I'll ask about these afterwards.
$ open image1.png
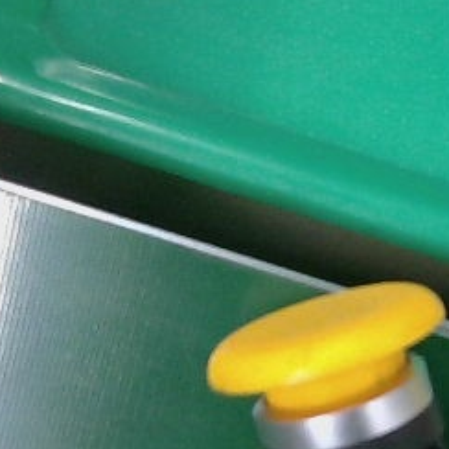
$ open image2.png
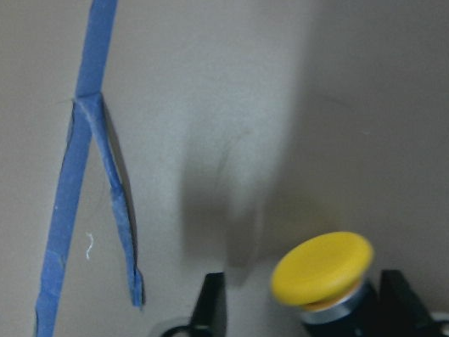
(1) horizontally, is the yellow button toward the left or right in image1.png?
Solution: right
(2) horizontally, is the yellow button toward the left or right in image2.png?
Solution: right
